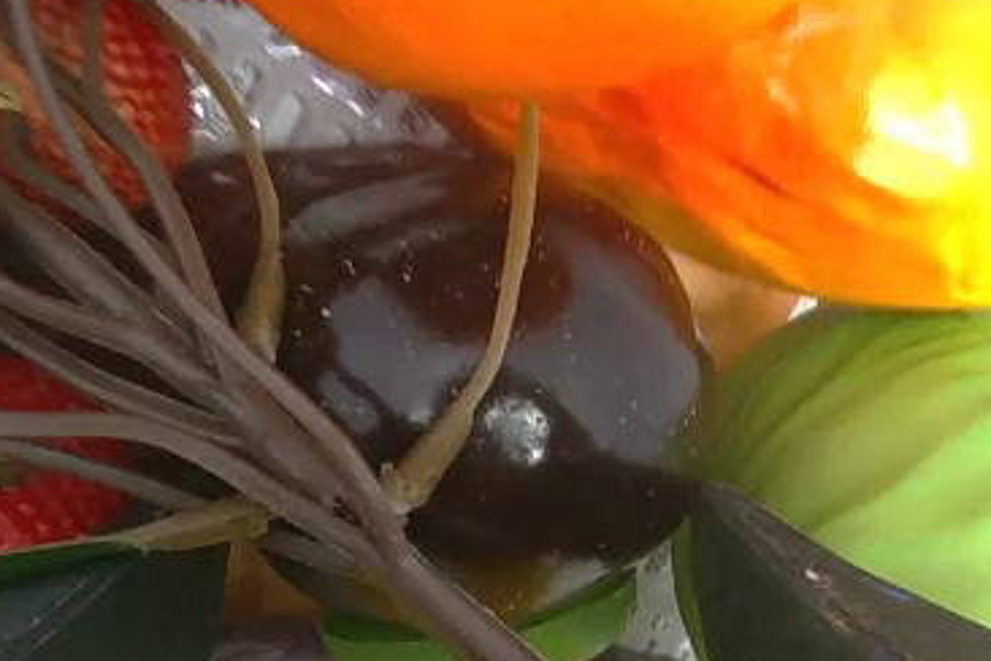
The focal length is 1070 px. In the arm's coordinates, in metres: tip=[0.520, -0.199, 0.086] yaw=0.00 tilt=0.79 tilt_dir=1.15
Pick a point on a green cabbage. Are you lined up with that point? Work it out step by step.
Green cabbage: pixel (970, 478)
Where the gripper would land, going straight down: (453, 509)
Error right in the picture ~ 0.054 m
Error up in the picture ~ 0.009 m
Picture right, in the arm's axes = (cos(yaw), sin(yaw)) = (cos(0.00), sin(0.00)) = (1.000, 0.000)
Picture up, in the arm's axes = (-sin(yaw), cos(yaw)) = (0.000, 1.000)
Move = error right * picture right + error up * picture up = 0.054 * (1.000, 0.000) + 0.009 * (0.000, 1.000) = (0.054, 0.009) m
Target = tip + move = (0.520, -0.199) + (0.054, 0.009) = (0.574, -0.190) m
Length of the move = sqrt(0.054**2 + 0.009**2) = 0.055 m
Lined up (within 0.02 m)? 0.055 >= 0.02, so no
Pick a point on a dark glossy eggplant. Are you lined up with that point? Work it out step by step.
Dark glossy eggplant: pixel (461, 356)
Where the gripper would land, going straight down: (453, 509)
Error right in the picture ~ -0.012 m
Error up in the picture ~ 0.027 m
Picture right, in the arm's axes = (cos(yaw), sin(yaw)) = (cos(0.00), sin(0.00)) = (1.000, 0.000)
Picture up, in the arm's axes = (-sin(yaw), cos(yaw)) = (0.000, 1.000)
Move = error right * picture right + error up * picture up = -0.012 * (1.000, 0.000) + 0.027 * (0.000, 1.000) = (-0.012, 0.027) m
Target = tip + move = (0.520, -0.199) + (-0.012, 0.027) = (0.508, -0.172) m
Length of the move = sqrt((-0.012)**2 + 0.027**2) = 0.030 m
Lined up (within 0.02 m)? 0.030 >= 0.02, so no
